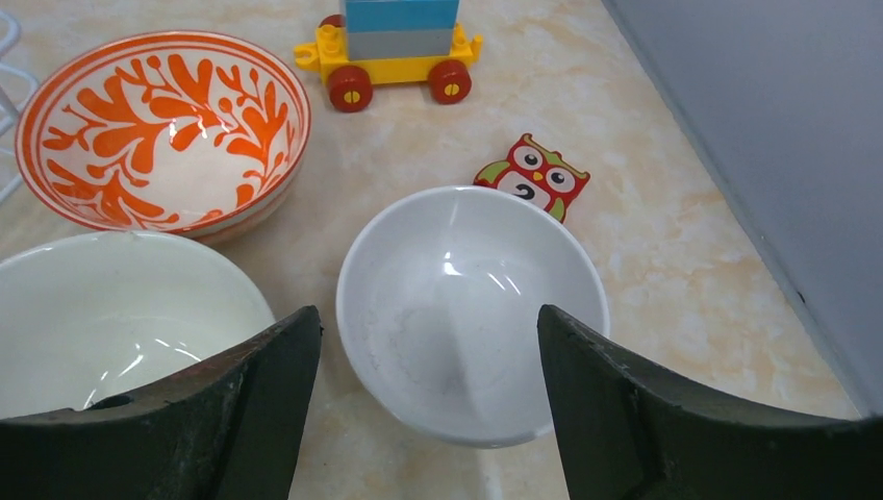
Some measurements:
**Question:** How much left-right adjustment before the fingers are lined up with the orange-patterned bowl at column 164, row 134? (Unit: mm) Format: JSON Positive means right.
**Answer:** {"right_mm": -141}

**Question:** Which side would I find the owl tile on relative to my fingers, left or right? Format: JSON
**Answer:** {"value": "right"}

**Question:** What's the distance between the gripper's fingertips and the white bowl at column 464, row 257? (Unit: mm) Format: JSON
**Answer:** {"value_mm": 82}

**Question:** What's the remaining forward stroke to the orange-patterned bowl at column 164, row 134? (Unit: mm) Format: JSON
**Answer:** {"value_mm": 117}

